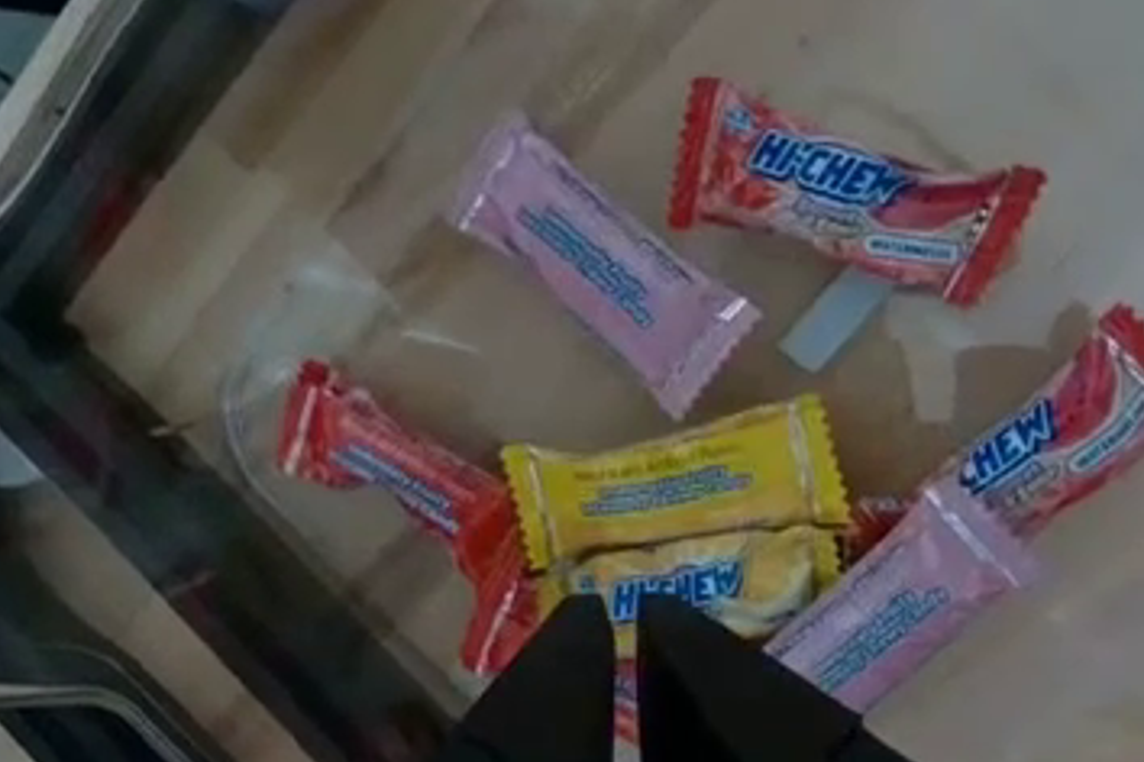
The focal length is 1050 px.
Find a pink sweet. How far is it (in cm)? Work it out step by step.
Position in the image: (673, 321)
Opposite edges: (472, 165), (720, 366)
Span in pixels = √((720 − 472)² + (366 − 165)²) = 319 px
True span ≈ 6.4 cm
Distance from the camera = focal length × true span / span in pixels = 1050 × 6.4 / 319 = 21.1 cm
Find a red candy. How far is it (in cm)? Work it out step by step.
Position in the image: (909, 224)
Opposite edges: (679, 149), (1013, 239)
Span in pixels = √((1013 − 679)² + (239 − 149)²) = 346 px
True span ≈ 6.0 cm
Distance from the camera = focal length × true span / span in pixels = 1050 × 6.0 / 346 = 18.2 cm
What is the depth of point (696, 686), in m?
0.082
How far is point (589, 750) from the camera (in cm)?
7.1
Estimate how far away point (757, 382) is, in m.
0.204
